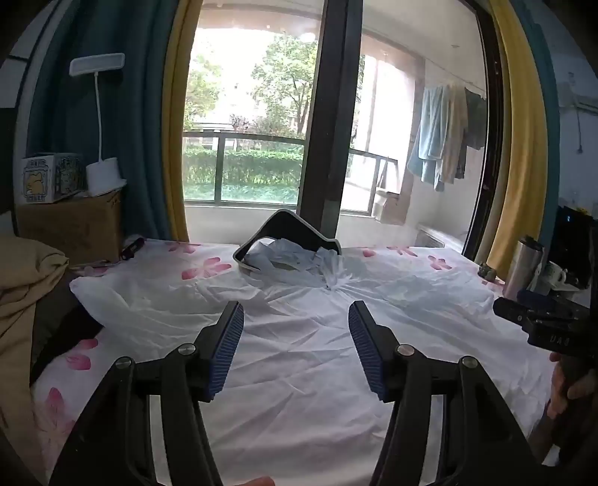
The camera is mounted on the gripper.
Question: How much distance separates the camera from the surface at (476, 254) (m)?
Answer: roughly 0.777 m

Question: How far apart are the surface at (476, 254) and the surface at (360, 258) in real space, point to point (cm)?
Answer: roughly 65.3 cm

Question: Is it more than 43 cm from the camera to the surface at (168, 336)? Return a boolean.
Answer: false

